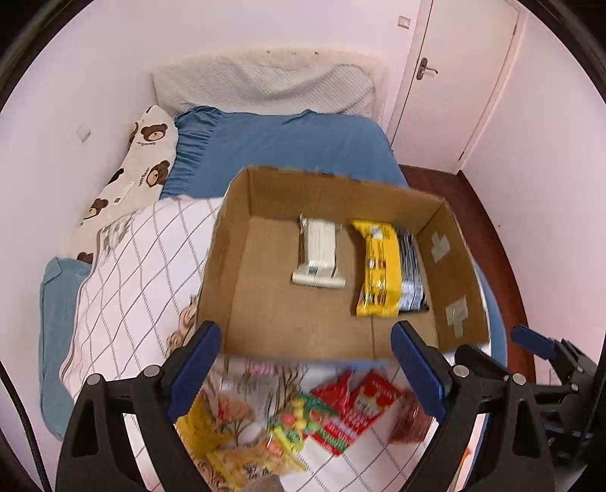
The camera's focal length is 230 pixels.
Q: the black packet @ (410,280) or the bed @ (287,144) nearer to camera
A: Looks like the black packet.
Q: What depth does the camera see the cardboard box @ (264,322) at in m?
A: Roughly 0.303 meters from the viewpoint.
Q: How far away from the viewer does the white packet @ (320,251) sit in m?
A: Somewhere near 0.340 meters.
Q: Work out which of the surface at (424,273) and the yellow packet @ (380,273) is closer to the camera.
A: The yellow packet @ (380,273) is in front.
Q: Which is further off, the surface at (302,226) or the surface at (184,162)?
A: Probably the surface at (184,162).
Q: Determine whether the surface at (330,59) or the surface at (448,221) is closer to the camera.
A: The surface at (448,221), it seems.
Q: Check if the surface at (373,391) is closer to camera than the surface at (231,154).
A: yep
